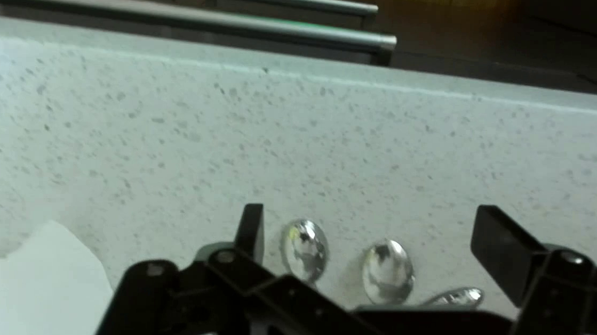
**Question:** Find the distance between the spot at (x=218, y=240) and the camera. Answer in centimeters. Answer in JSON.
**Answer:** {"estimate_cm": 24.0}

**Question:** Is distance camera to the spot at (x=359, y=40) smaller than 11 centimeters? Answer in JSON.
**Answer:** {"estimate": false}

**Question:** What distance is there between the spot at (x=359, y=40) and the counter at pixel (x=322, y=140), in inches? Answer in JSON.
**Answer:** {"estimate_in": 3.4}

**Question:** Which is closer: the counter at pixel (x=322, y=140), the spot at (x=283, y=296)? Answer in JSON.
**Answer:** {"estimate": "spot at (x=283, y=296)"}

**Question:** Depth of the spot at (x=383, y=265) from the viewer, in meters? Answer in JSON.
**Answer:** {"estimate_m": 0.251}

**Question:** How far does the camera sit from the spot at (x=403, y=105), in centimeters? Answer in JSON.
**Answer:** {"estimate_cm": 20.1}

